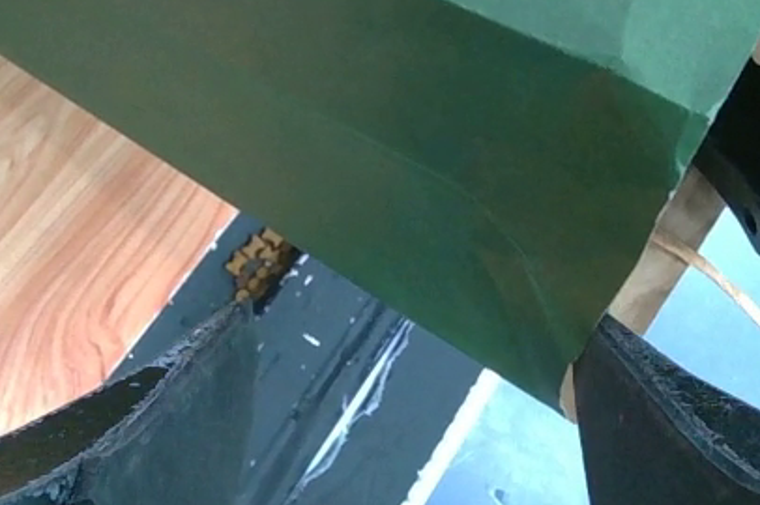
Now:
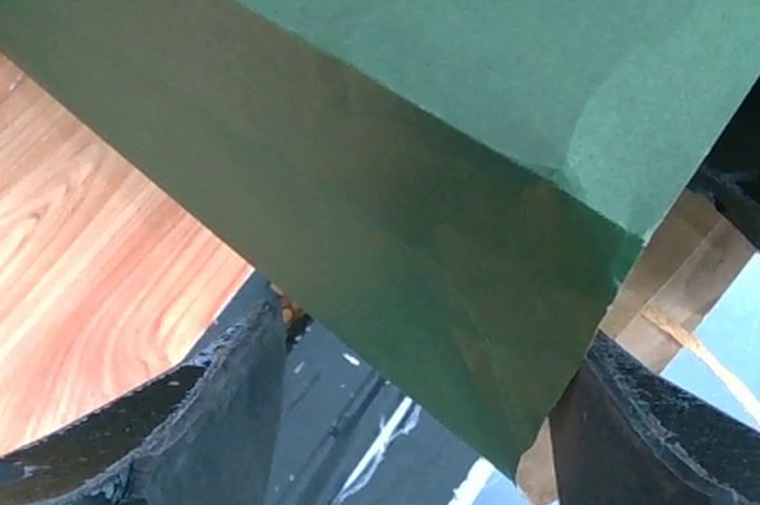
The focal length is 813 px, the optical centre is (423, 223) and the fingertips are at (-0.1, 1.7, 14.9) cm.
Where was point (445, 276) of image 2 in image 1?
[475, 197]
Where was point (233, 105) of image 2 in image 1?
[235, 40]
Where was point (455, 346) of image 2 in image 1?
[484, 270]
